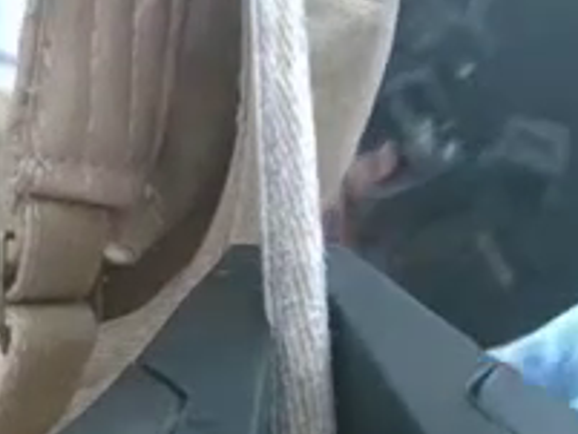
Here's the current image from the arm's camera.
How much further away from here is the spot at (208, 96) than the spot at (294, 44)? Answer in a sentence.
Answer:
The depth gap between the spot at (294, 44) and the farther spot at (208, 96) is 49 mm.
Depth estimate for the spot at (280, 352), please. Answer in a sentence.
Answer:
The camera's distance to the spot at (280, 352) comes out to 86 mm.
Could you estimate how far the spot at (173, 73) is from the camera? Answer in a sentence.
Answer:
The spot at (173, 73) sits 148 mm from the camera.
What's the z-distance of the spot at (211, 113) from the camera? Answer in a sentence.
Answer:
Relative to the camera, the spot at (211, 113) sits at a depth of 150 mm.
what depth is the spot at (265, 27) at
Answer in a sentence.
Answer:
In camera coordinates, the spot at (265, 27) has a depth of 100 mm.
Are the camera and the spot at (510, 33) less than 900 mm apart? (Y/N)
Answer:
N
